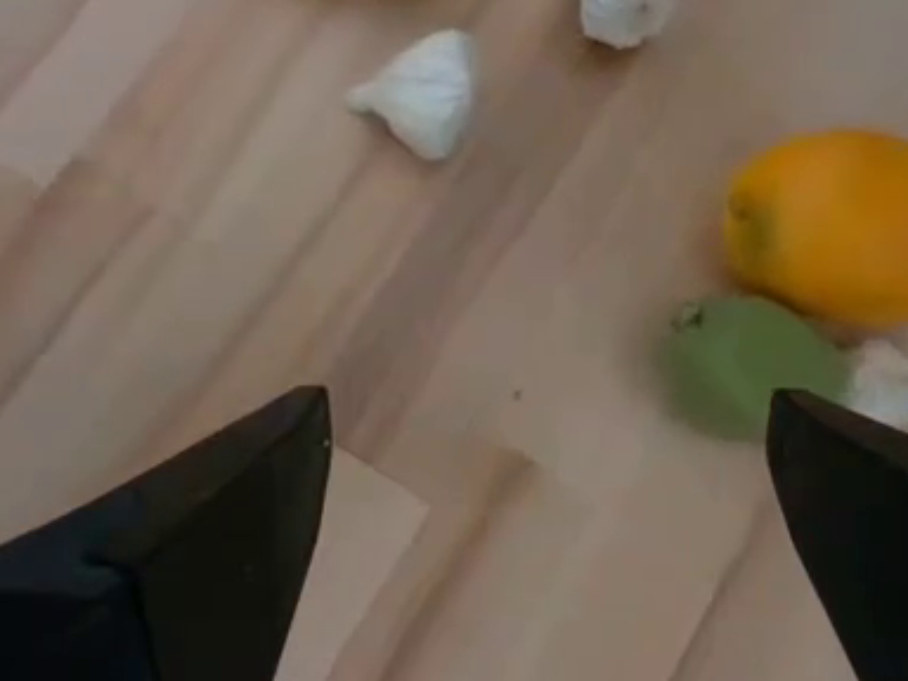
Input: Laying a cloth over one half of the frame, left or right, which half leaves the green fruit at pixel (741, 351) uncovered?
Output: left
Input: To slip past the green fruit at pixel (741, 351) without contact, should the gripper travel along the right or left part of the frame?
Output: left
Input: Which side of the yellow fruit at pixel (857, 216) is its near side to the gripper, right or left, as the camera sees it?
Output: left
